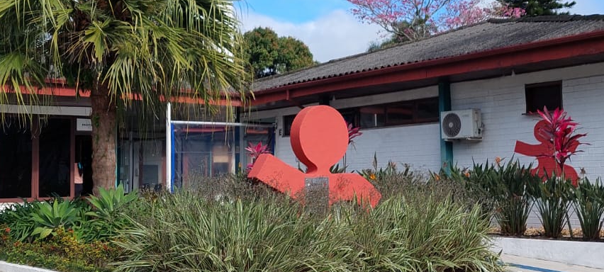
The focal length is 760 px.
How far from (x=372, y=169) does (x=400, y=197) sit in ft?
26.2

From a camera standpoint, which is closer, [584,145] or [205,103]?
[205,103]

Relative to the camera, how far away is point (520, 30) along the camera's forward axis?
16.0 m

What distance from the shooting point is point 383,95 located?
16.5m

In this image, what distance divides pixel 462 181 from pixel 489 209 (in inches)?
47.9

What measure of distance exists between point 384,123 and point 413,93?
1053 millimetres

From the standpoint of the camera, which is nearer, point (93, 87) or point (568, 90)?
point (93, 87)

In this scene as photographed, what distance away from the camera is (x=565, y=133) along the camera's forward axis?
38.5 feet

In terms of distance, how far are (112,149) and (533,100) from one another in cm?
744

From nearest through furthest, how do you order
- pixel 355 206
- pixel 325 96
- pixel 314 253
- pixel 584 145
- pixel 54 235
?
1. pixel 314 253
2. pixel 355 206
3. pixel 54 235
4. pixel 584 145
5. pixel 325 96

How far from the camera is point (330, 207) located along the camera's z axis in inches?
300

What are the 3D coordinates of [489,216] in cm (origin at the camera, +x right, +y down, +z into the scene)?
(206, 88, 839)

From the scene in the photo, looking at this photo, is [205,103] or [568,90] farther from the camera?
[568,90]

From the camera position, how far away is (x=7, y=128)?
16.5m

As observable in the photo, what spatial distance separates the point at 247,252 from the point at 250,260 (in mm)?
67

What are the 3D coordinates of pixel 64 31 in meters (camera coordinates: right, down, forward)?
(-3.07, -1.36, 9.86)

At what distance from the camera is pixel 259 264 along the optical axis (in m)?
6.02

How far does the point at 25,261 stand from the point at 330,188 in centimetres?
365

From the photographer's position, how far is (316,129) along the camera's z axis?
9.14 m

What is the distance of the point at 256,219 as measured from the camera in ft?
20.9

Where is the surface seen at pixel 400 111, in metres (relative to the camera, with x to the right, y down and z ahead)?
(2.08, -0.52, 16.09)

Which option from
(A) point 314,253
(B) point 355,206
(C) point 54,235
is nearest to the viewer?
(A) point 314,253

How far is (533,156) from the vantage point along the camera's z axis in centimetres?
1329
